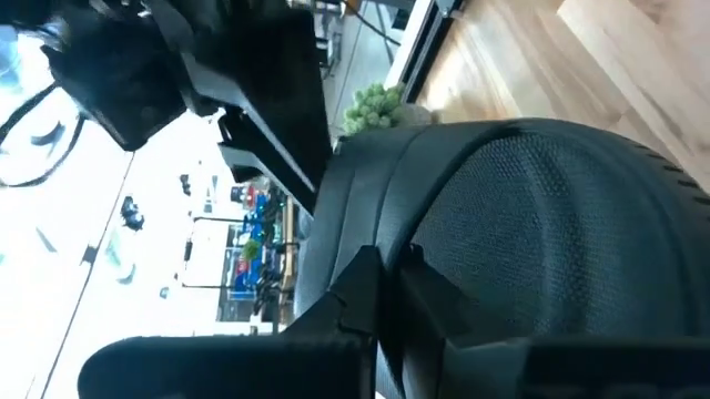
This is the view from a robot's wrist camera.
What distance separates the spot at pixel column 141, row 202 from the camera? A rough figure will do. Spell it out.
One hundred fifty-five inches

In terms of distance to the camera, which is greater: the spot at pixel column 156, row 77 or the spot at pixel column 394, row 231?
The spot at pixel column 156, row 77

Less than 9 inches between the lens and the spot at pixel column 160, row 43? Return a boolean.
True

